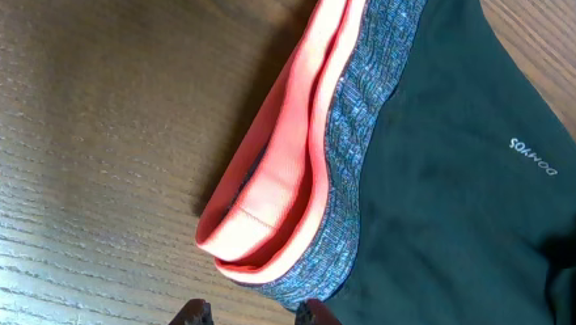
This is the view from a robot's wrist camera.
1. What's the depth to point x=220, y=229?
Maybe 0.167 m.
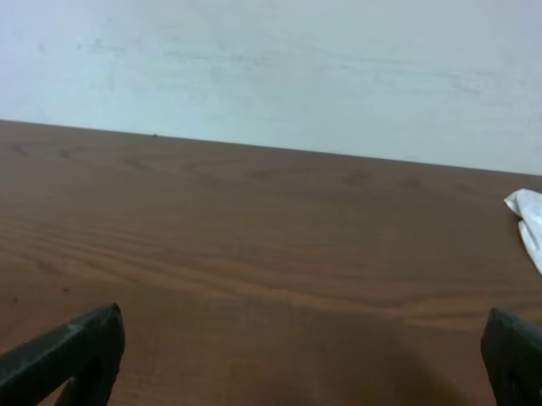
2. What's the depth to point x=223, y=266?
Maybe 0.368 m.
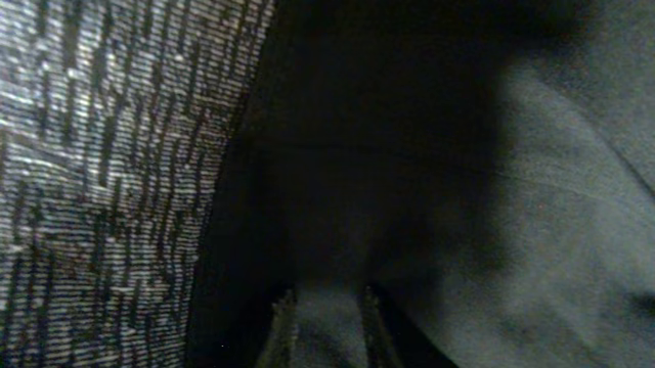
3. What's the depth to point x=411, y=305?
Maybe 0.100 m.
